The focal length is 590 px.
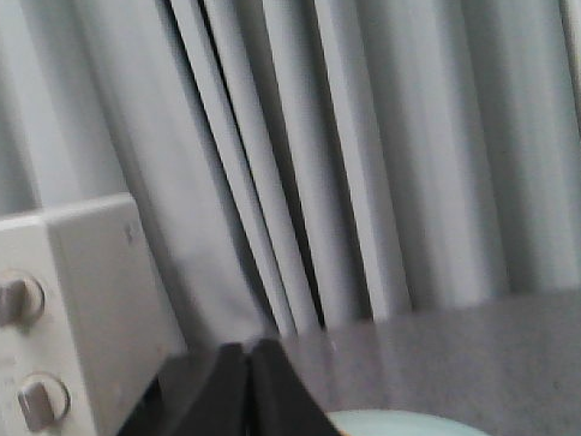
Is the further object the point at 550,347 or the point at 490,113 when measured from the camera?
the point at 490,113

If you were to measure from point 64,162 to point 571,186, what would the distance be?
22.86 inches

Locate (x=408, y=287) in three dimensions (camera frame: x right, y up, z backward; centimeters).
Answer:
(14.3, -8.4, -72.0)

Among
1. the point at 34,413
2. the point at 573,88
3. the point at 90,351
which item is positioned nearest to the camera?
the point at 34,413

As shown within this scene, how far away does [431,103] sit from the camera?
2.233 feet

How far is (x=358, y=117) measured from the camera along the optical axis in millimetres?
687

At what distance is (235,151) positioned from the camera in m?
0.692

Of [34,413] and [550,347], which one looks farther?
[550,347]

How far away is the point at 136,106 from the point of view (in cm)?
69.5

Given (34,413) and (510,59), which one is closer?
(34,413)

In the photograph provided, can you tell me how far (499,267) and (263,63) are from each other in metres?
0.366

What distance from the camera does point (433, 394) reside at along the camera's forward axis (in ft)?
1.581

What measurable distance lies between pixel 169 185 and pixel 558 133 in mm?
447

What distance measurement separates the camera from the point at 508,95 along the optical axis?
68.4 centimetres

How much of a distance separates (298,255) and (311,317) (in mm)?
78

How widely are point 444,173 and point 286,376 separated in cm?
62.6

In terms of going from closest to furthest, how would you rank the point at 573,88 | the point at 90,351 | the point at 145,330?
1. the point at 90,351
2. the point at 145,330
3. the point at 573,88

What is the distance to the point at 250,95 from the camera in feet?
2.236

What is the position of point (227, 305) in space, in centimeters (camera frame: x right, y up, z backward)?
(-7.8, -10.8, -71.9)

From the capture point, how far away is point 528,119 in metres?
0.682

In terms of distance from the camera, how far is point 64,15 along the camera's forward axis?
692mm

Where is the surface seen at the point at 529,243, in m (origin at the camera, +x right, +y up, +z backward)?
(0.276, -0.029, -0.700)

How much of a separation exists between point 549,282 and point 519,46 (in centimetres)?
27.0
